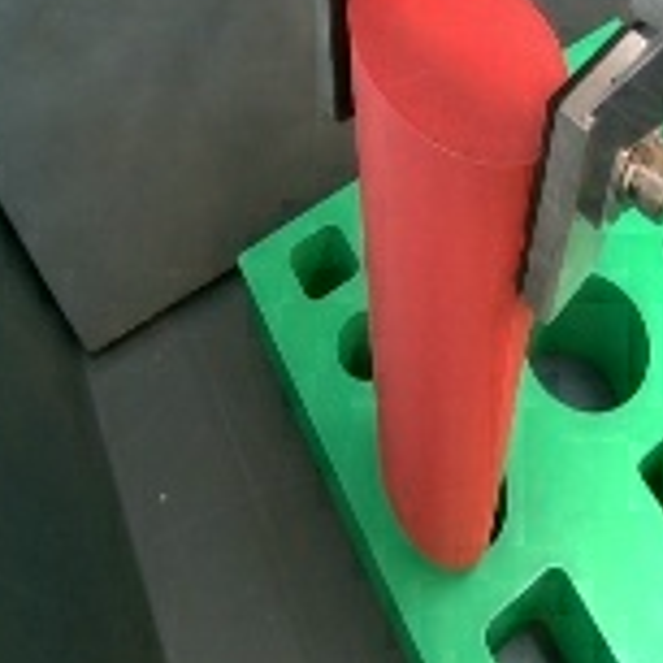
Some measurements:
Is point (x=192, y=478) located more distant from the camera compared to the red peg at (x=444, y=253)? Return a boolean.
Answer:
True
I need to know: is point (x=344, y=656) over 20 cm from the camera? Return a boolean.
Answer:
True
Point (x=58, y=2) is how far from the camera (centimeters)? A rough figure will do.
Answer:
Looks like 31 cm.
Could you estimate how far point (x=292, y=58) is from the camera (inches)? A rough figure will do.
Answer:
14 in or so.
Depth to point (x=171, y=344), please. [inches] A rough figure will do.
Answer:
14 in.
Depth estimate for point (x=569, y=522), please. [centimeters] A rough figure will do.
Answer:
About 24 cm.
